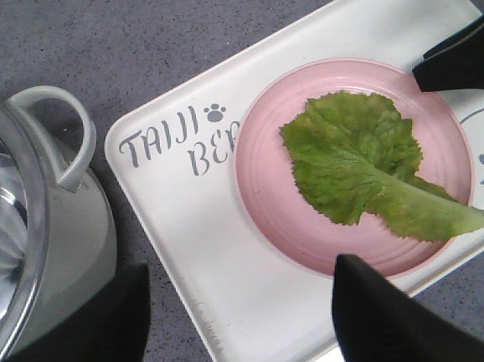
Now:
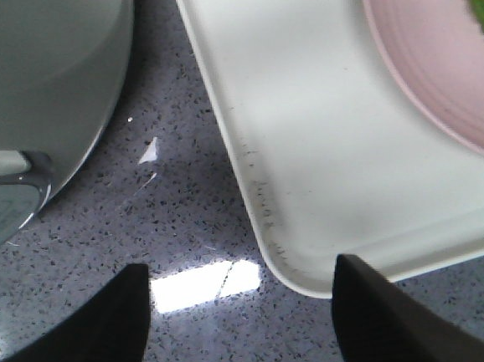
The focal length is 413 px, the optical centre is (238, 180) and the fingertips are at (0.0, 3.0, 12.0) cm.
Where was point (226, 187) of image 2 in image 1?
[188, 330]
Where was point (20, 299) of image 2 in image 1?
out of view
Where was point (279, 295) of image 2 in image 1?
out of view
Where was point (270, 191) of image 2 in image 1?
[216, 326]
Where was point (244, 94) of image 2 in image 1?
[189, 267]
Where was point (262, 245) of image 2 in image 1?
out of view
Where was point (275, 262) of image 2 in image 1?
out of view
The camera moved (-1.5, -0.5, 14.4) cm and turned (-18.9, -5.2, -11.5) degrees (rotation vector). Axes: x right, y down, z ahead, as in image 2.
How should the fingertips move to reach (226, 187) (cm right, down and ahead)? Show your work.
In image 1: (188, 330)
Lens distortion: small
Corrected for the turn = (188, 330) rotated by (18.9, 5.2, 11.5) degrees = (214, 180)
Parallax in x = 214 - 226 = -12 px
Pixels from centre = 214 - 238 = -24 px
Depth = (focal length * move right - pixels from centre * move ahead) / parallax = (413 * (-1.5) - (-24) * 14.4) / (-12) = (-619.5 - (-345.6)) / (-12) = -273.9 / (-12) = 22.8 cm
Right of the camera = (x - centre x) * depth / focal length = (226 - 238) * 22.8 / 413 = -0.7 cm
Down from the camera = (y - centre y) * depth / focal length = (187 - 180) * 22.8 / 413 = 0.4 cm
From the fingertips = (right, down, depth) - fingertips = (-0.7, 0.4, 22.8) - (0.0, 3.0, 12.0) = (-0.7, -2.6, 10.8) cm
Is that point where the fingertips would close? no
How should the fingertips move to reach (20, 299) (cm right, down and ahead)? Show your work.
In image 1: out of view, so can't triangulate
Depth by eye ≈ 24.1 cm
Right of the camera = (x - centre x) * depth / focal length = (20 - 238) * 24.1 / 413 = -12.7 cm
Down from the camera = (y - centre y) * depth / focal length = (299 - 180) * 24.1 / 413 = 6.9 cm
From the fingertips = (right, down, depth) - fingertips = (-12.7, 6.9, 24.1) - (0.0, 3.0, 12.0) = (-12.7, 3.9, 12.1) cm
Is that point where the fingertips would close? no
